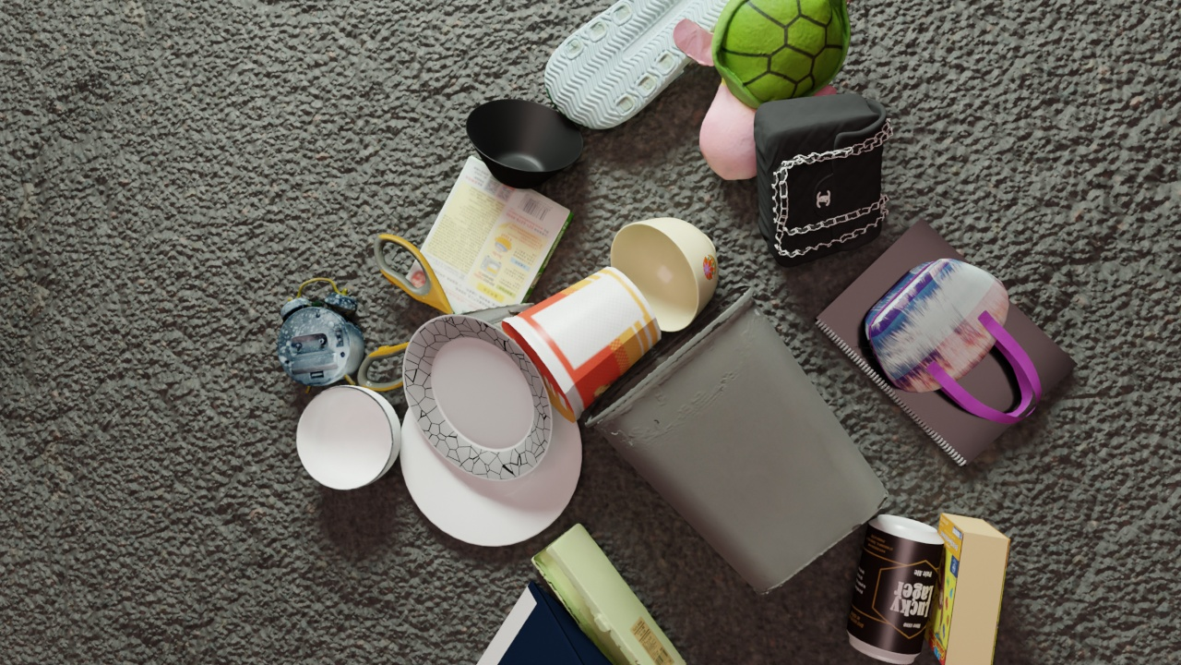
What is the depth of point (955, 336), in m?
0.783
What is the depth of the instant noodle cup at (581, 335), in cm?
85.9
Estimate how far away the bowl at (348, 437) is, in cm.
94.0
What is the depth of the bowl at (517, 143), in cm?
90.1
